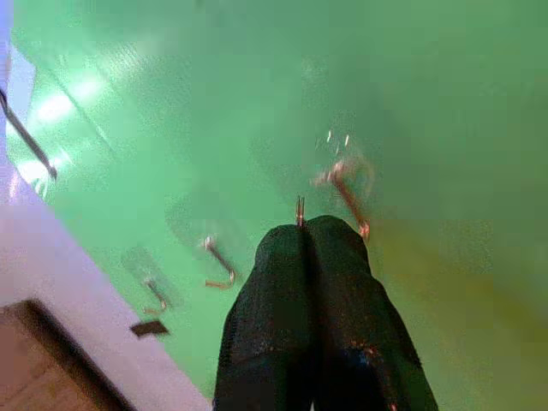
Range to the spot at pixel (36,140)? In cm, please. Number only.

23.8

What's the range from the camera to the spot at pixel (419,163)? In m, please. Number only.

0.093

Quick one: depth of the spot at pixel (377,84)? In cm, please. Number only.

8.9

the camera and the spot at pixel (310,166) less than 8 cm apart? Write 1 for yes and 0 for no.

0

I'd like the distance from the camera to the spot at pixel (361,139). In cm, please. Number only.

9.9

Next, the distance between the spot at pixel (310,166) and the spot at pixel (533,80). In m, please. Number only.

0.061

